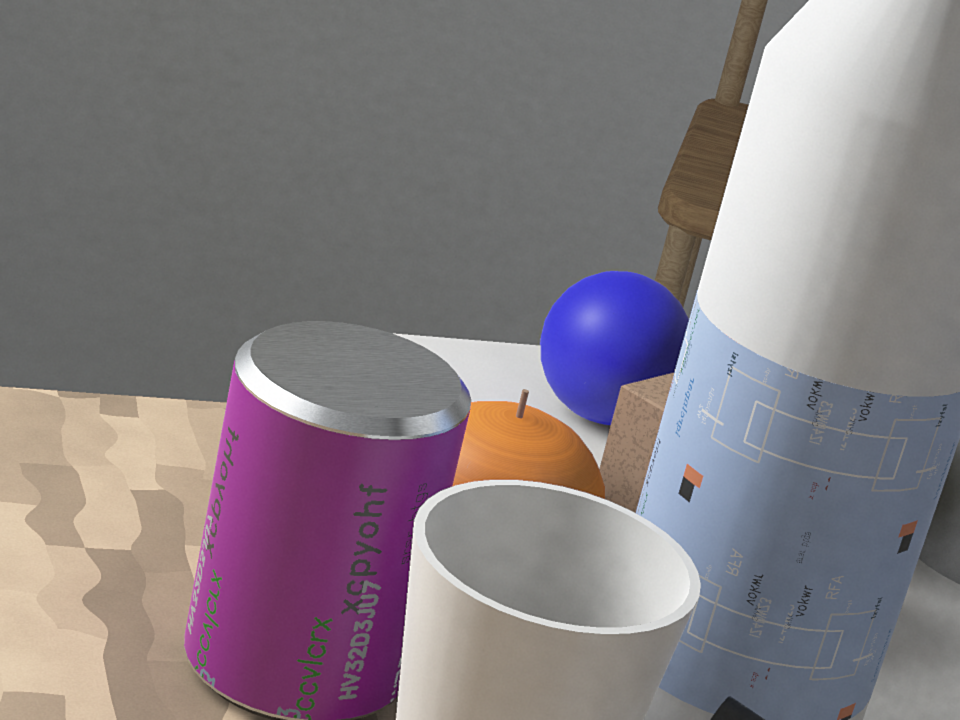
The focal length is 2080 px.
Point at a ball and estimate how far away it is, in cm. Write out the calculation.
Position in the image: (609, 340)
Edges: (551, 387), (669, 291)
Size in pixels = √((669 - 551)² + (387 - 291)²) = 152 px
Physical size ≈ 6.5 cm
Depth = focal length · physical size / size in pixels = 2080 · 6.5 / 152 = 88.9 cm
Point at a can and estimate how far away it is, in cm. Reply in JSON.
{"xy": [319, 517], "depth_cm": 61.9}
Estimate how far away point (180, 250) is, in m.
2.816
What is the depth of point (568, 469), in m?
0.713
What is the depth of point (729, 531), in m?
0.614
